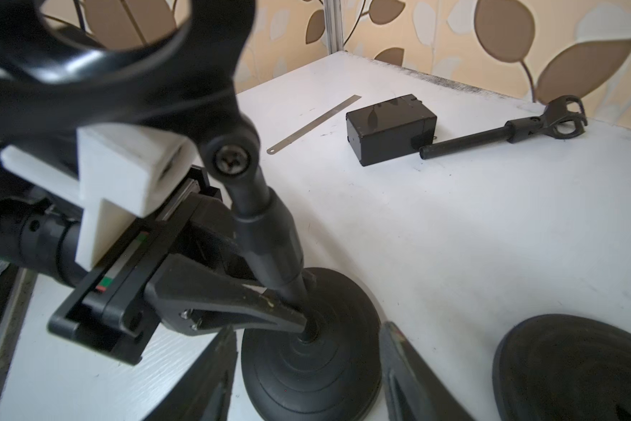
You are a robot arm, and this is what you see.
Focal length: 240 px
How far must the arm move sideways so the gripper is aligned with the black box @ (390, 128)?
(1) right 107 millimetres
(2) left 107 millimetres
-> (1) right 107 millimetres
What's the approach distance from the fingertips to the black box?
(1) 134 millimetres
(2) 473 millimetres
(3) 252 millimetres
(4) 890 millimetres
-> (3) 252 millimetres
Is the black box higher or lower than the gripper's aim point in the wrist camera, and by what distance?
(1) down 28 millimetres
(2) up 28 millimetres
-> (2) up 28 millimetres
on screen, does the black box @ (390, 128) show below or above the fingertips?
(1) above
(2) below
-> (1) above
